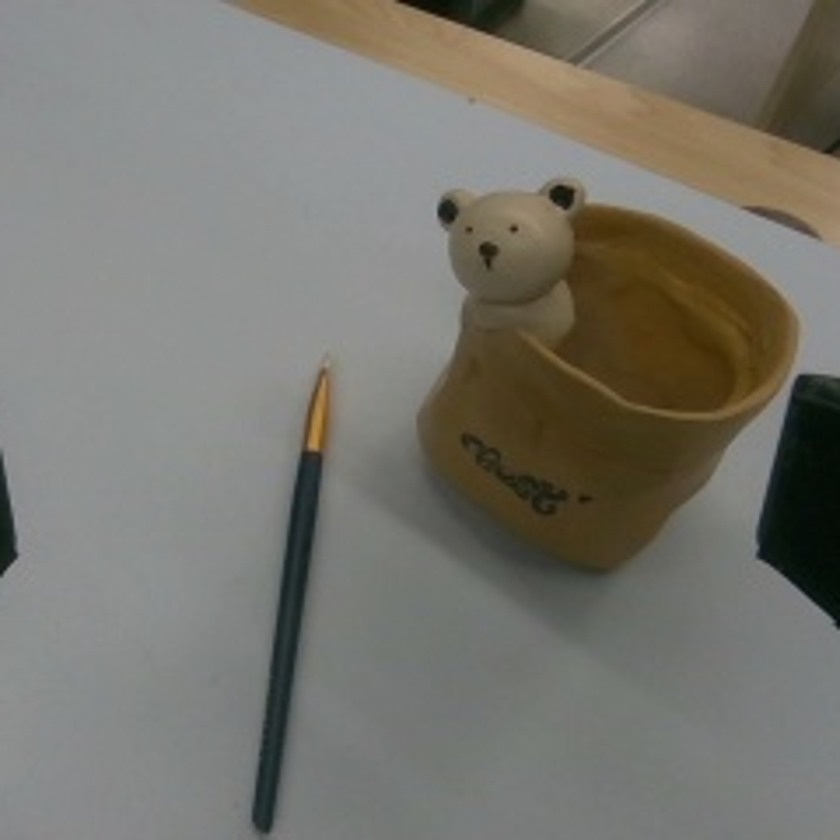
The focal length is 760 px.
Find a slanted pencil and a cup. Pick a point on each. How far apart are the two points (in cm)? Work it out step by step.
Slanted pencil: pixel (292, 593), depth ≈ 21.8 cm
Cup: pixel (614, 411), depth ≈ 17.1 cm
Offset across the image ≈ 9.1 cm
Depth offset = 21.8 - 17.1 = 4.7 cm
Straight-line distance = √(offset across the image² + depth offset²) = √(9.1² + 4.7²) = 10.2 cm
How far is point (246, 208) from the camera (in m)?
0.33
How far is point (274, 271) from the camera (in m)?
0.30
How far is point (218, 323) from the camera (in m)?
0.29
